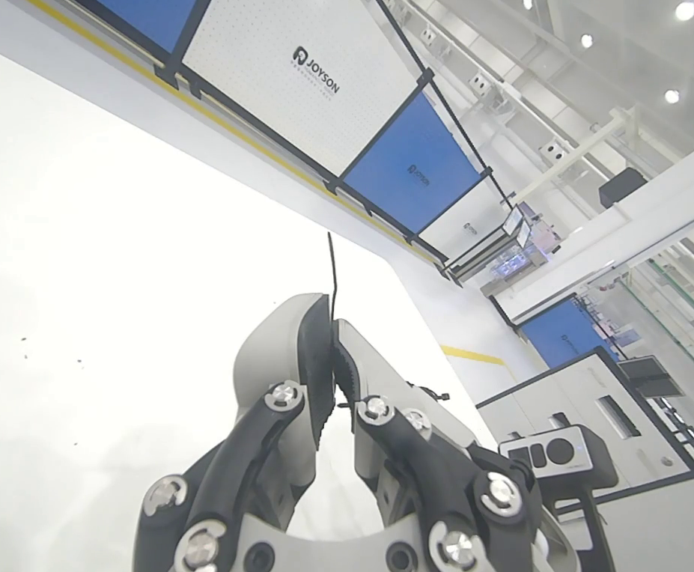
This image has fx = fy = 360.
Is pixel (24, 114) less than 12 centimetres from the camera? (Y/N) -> N.
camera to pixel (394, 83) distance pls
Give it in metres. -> 2.312 metres.
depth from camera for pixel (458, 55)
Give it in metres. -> 5.025 metres.
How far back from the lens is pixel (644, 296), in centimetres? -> 420.9 centimetres.
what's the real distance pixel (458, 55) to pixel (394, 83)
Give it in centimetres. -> 350.8 centimetres.
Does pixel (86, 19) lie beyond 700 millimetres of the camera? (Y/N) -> Y.
